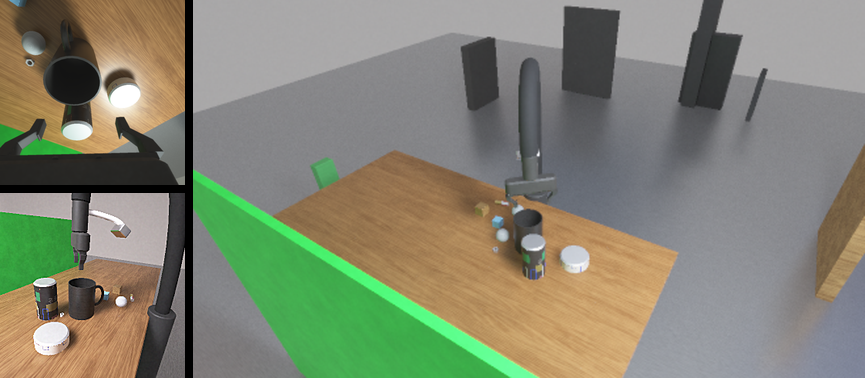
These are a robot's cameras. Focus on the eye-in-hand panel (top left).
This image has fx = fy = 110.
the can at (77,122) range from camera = 21.5 cm
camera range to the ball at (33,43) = 19.8 cm
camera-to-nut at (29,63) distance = 25.6 cm
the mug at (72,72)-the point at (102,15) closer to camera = The point at (102,15)
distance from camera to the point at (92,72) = 24.4 cm
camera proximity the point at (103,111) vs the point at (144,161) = The point at (144,161)
